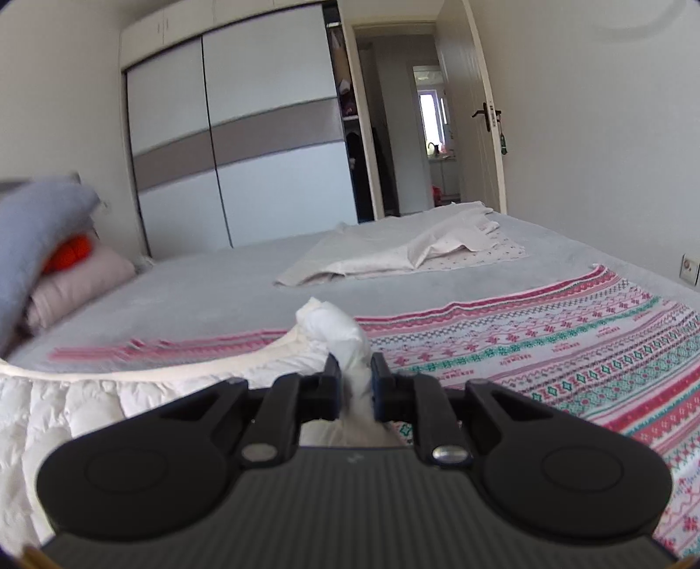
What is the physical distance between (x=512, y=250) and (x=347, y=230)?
67.4 centimetres

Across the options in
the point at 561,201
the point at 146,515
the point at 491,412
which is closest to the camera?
the point at 146,515

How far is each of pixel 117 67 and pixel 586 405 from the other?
3.02 m

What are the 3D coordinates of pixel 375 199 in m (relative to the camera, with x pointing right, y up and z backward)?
(0.138, 0.532, -2.046)

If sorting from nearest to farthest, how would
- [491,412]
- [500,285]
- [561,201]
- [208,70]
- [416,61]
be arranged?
[491,412], [500,285], [561,201], [208,70], [416,61]

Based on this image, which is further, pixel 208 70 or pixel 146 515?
pixel 208 70

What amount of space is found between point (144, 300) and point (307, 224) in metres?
1.33

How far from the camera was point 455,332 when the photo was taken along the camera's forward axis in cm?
39.5

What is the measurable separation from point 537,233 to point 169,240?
2.28 m

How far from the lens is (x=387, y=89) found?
10.718ft

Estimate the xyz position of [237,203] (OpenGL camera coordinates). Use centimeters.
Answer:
(-76.2, 51.4, -200.0)

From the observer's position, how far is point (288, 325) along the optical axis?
499 mm

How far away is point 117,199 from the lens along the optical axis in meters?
1.81

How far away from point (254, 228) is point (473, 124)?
163.9 centimetres

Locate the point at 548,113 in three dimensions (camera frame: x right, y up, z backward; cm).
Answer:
(94.0, 81.3, -120.5)

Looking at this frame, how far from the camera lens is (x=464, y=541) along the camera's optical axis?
0.04 metres

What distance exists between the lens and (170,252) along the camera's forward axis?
6.951ft

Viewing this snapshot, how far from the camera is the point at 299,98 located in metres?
1.79

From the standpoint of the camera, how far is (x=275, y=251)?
1086mm

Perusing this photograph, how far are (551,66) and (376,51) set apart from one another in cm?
271.9

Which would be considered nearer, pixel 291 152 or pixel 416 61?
pixel 291 152

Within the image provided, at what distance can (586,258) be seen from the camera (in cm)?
51.3

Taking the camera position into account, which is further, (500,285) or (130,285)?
(130,285)
